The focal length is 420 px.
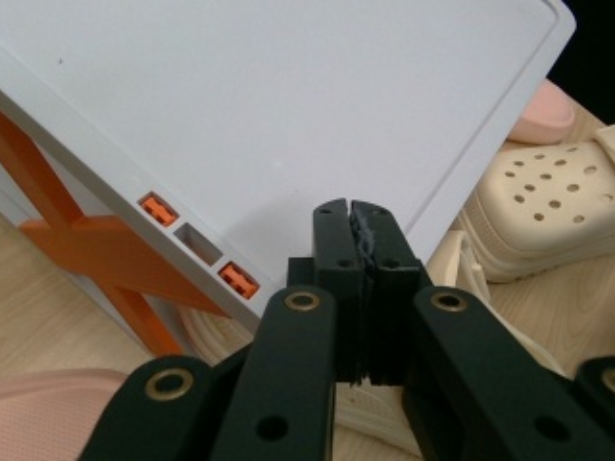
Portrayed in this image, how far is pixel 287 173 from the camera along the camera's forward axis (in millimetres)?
122

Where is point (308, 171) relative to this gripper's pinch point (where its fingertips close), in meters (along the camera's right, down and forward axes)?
(-0.010, -0.019, 0.013)

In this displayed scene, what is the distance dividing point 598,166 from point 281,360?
35.8 centimetres

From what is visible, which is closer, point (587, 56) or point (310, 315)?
point (310, 315)

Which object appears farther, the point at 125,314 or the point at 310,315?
the point at 125,314

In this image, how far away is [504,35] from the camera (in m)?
0.192

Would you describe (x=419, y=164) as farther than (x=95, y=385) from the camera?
No

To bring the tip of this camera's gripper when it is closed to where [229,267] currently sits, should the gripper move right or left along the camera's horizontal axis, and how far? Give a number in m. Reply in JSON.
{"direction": "left", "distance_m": 0.029}

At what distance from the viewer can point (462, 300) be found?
74 millimetres

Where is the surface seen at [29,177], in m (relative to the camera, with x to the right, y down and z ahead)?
(-0.097, -0.018, 0.144)

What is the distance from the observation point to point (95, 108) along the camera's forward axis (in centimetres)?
11.3

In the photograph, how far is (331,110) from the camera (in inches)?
5.46

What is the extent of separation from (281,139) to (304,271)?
0.055 meters

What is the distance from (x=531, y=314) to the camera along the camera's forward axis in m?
0.340

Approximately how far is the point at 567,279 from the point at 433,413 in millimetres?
365

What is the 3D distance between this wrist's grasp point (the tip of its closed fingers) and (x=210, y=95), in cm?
6.0

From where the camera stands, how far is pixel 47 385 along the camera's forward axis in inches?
8.77

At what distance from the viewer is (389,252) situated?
8.3 cm

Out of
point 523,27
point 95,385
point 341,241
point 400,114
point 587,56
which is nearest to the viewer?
point 341,241

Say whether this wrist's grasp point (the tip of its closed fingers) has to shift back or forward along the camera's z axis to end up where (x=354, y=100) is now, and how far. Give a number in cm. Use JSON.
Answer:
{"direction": "forward", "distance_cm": 3.2}

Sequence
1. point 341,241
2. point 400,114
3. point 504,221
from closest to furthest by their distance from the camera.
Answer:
point 341,241 < point 400,114 < point 504,221

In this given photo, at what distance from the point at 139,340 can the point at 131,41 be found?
17.7cm

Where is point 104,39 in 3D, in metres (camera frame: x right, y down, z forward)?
(-0.061, -0.057, 0.124)

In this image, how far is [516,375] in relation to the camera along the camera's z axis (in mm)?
56

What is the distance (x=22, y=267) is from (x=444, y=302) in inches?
10.19

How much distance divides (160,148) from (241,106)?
29 millimetres

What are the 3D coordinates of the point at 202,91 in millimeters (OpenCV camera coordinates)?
(-32, -42, 126)
